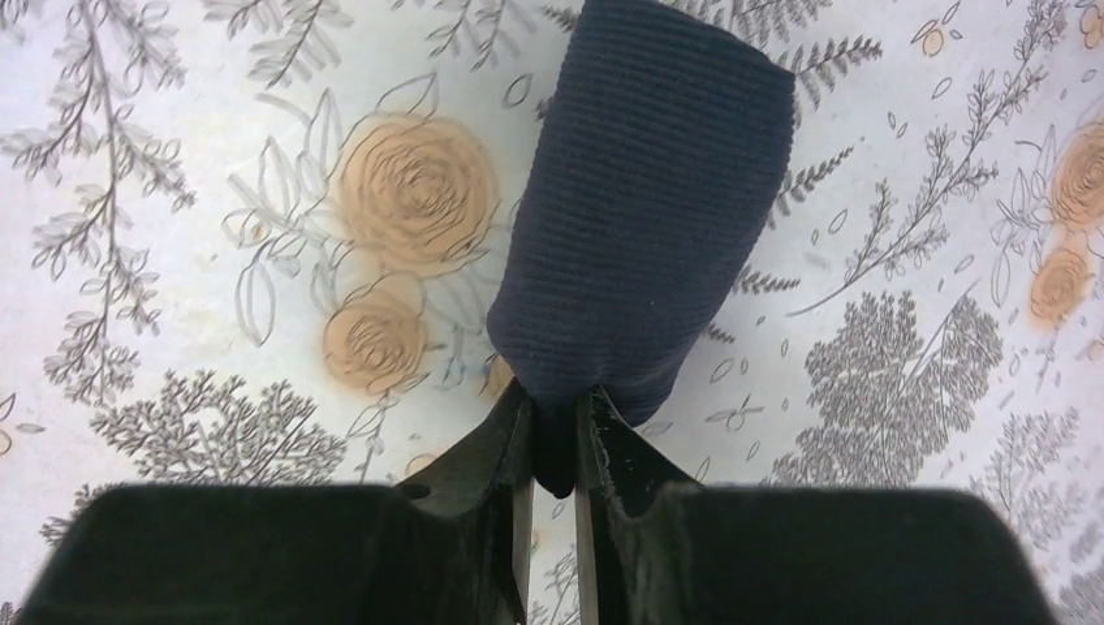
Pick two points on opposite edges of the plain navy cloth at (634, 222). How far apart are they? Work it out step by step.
Physical span ≈ 5.1 cm
Endpoints: (527, 186), (745, 259)
Span in pixels = √((745 − 527)² + (259 − 186)²) = 230 px
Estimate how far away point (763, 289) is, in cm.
17.8
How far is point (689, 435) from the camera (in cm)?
18.7
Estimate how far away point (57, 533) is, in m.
0.142
